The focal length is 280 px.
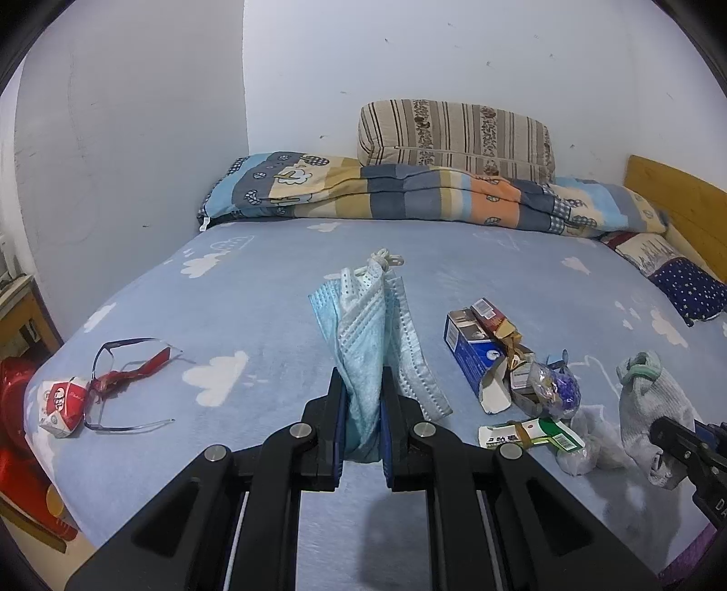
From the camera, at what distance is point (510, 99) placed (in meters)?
0.81

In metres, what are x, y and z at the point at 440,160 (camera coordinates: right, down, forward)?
(0.281, -0.516, 0.886)

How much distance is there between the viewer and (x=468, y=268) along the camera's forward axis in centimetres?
53.6

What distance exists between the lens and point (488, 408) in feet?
0.86

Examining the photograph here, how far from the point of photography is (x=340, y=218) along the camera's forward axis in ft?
2.72

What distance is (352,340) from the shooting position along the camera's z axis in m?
0.10

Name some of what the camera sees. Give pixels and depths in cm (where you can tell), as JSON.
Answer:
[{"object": "brown box", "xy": [493, 318], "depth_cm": 27.6}, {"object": "green-and-white packet", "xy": [532, 434], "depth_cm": 21.9}, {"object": "folded patchwork quilt", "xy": [409, 191], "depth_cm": 77.6}, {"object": "dark star-print pillow", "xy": [691, 284]}, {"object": "striped cushion", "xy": [459, 132], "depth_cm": 84.4}, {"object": "pale blue sheet", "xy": [255, 291], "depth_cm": 47.8}]

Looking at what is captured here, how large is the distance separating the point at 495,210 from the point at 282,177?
66.6 centimetres

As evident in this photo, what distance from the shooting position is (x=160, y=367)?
315 mm

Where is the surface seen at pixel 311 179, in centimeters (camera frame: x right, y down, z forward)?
(-15.9, -38.4, 79.6)

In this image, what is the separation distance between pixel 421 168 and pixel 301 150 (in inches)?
23.24

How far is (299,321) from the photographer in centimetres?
40.0

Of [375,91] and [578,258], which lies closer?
[578,258]

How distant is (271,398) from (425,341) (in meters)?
0.20

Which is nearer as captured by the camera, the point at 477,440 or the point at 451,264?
the point at 477,440

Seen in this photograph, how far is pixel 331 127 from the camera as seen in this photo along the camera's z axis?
100.2cm

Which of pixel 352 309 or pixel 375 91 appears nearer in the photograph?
pixel 352 309

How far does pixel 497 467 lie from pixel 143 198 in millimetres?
885
